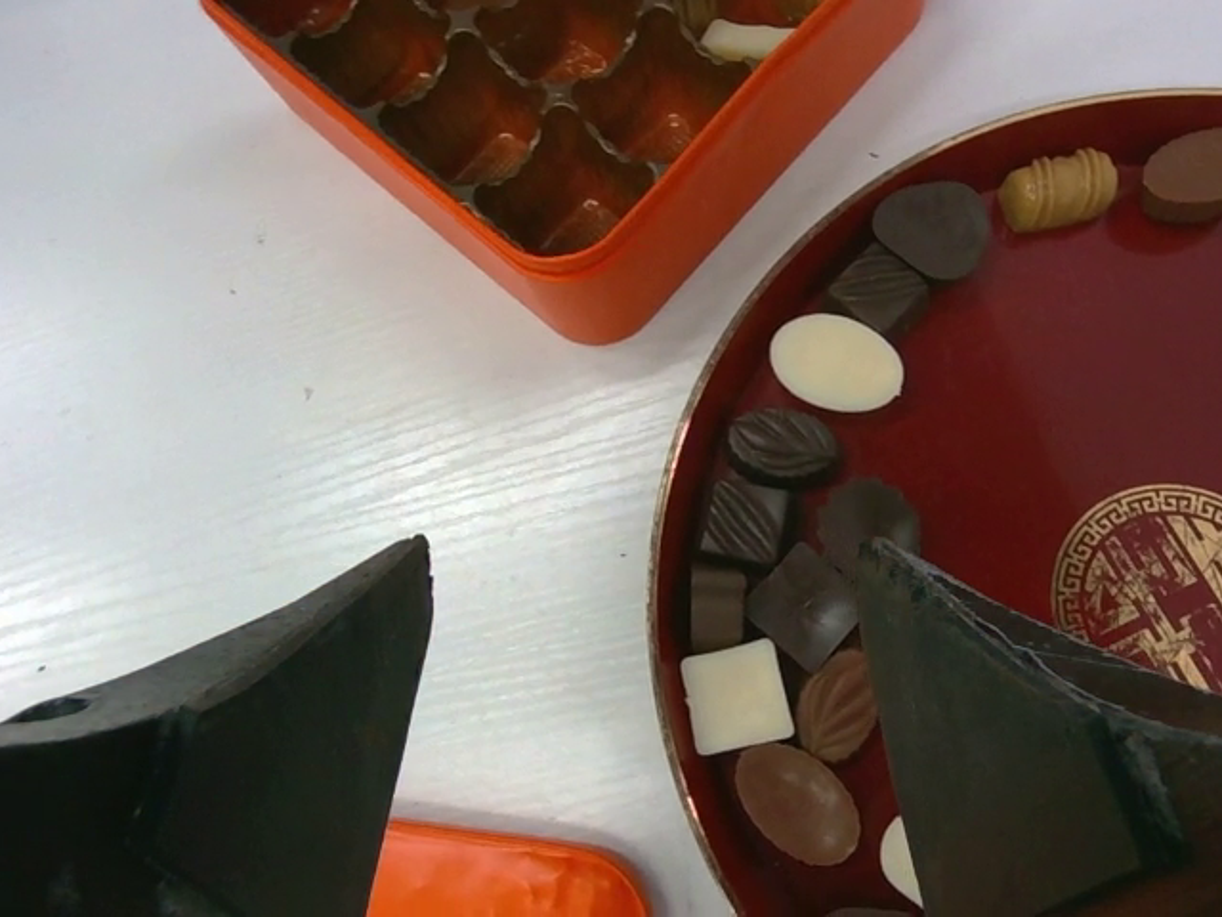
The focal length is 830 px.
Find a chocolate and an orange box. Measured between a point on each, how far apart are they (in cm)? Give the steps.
Chocolate: at (797, 801), depth ≈ 22.2 cm
Orange box: at (583, 153), depth ≈ 25.6 cm
Offset across the image ≈ 19.7 cm
Depth offset = 25.6 - 22.2 = 3.4 cm
Total distance = √(offset across the image² + depth offset²) = √(19.7² + 3.4²) = 20.0 cm
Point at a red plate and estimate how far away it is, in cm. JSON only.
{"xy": [1179, 409], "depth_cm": 24.7}
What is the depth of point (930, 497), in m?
0.250
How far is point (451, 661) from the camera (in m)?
0.263
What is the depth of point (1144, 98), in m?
0.244
